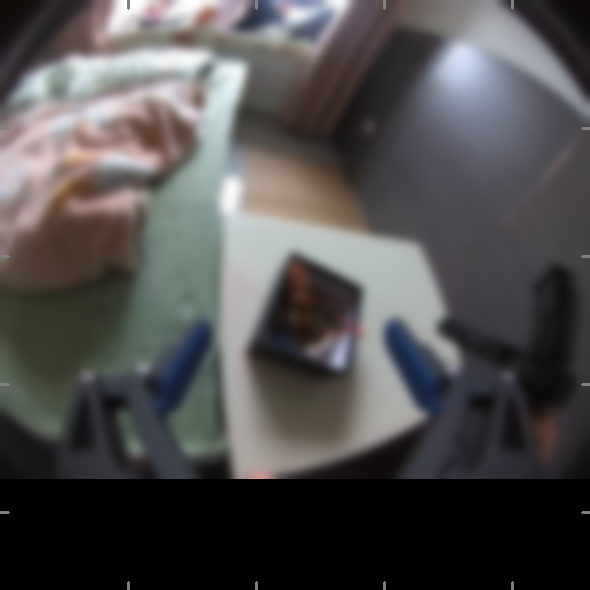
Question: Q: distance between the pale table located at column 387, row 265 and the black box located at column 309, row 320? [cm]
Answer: ~26.5 centimetres

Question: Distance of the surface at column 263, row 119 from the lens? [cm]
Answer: ~150.9 centimetres

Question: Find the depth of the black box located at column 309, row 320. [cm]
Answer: ~20.4 centimetres

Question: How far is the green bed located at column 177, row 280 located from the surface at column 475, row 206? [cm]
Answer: ~90.1 centimetres

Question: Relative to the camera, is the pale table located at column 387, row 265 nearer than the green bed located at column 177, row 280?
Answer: No

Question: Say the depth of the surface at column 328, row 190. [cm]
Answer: ~126.8 centimetres

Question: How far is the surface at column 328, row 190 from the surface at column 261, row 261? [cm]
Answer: ~105.8 centimetres

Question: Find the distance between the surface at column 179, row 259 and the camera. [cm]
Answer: ~26.3 centimetres

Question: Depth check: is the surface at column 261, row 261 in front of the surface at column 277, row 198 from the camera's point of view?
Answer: Yes

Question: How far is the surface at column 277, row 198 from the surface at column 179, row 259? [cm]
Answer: ~86.1 centimetres

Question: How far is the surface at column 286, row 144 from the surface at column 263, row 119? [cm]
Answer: ~36.5 centimetres

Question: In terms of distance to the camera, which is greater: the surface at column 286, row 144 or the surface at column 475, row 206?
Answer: The surface at column 286, row 144

